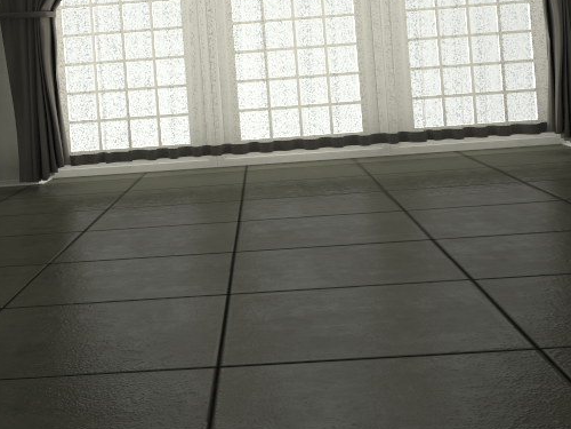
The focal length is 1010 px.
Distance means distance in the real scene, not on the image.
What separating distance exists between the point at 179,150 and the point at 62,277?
105 inches

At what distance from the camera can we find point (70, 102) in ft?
17.9

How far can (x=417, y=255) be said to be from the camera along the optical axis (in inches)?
117

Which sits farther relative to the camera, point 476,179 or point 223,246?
point 476,179

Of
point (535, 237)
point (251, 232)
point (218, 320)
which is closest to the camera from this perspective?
point (218, 320)

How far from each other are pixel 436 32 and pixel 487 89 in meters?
0.43

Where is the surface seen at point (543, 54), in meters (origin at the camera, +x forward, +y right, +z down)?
(5.56, 1.40, -0.87)

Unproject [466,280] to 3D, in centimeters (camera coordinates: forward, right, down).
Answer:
(263, 45, 16)

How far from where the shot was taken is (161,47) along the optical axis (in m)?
5.49

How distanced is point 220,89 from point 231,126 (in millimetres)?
213

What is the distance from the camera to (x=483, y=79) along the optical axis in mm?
5483

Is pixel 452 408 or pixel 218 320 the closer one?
pixel 452 408

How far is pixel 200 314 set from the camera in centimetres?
245

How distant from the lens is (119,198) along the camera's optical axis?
186 inches

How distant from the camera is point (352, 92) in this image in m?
5.57

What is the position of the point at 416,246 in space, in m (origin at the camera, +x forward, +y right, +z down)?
(3.12, 0.39, 0.09)

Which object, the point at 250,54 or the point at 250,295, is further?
the point at 250,54

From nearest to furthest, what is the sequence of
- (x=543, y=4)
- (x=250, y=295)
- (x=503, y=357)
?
(x=503, y=357) → (x=250, y=295) → (x=543, y=4)

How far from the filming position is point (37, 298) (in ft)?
8.93

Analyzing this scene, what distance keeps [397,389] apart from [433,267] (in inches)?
39.8

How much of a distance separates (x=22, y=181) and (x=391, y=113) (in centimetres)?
203

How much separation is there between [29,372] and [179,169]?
3855 millimetres

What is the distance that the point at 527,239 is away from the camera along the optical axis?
312 centimetres
